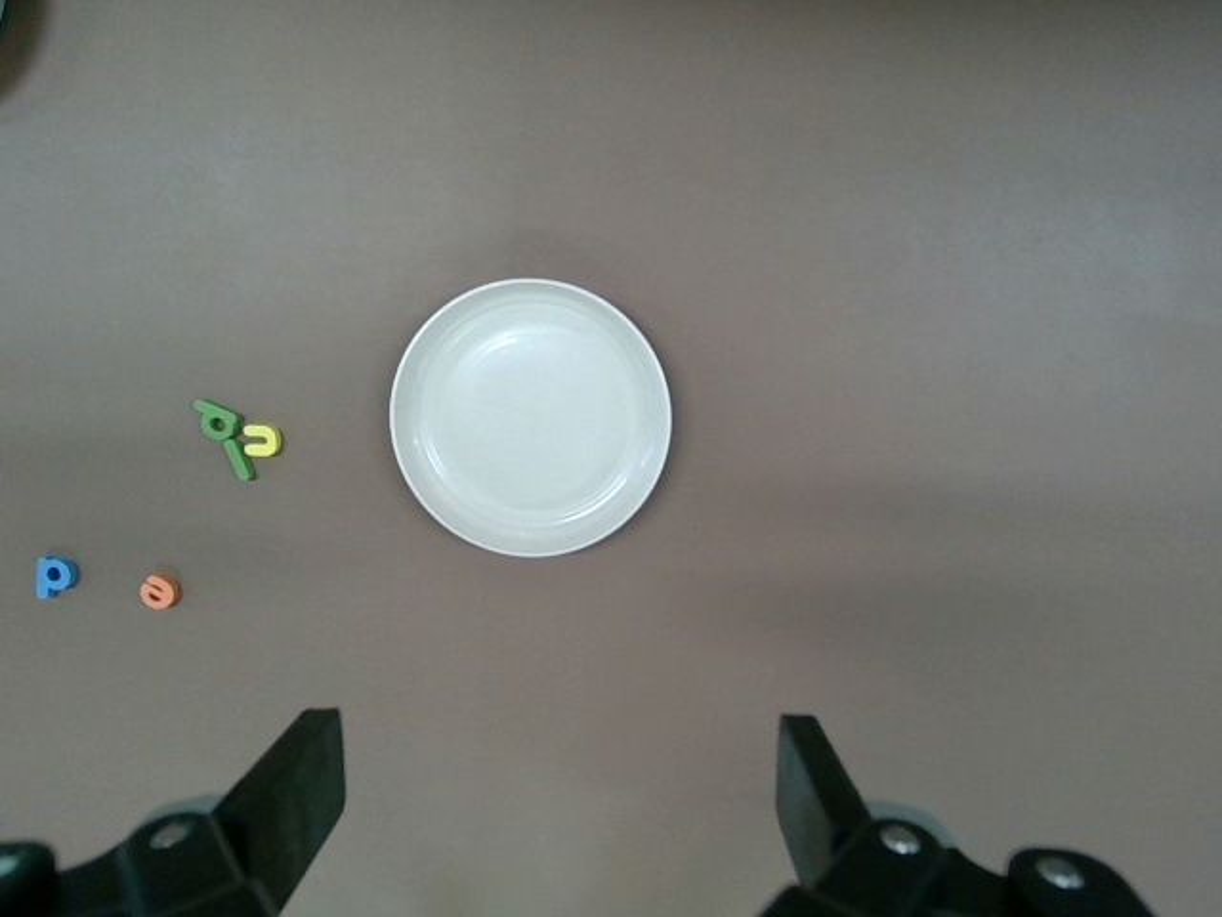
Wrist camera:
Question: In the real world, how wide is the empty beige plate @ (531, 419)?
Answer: 7.9 in

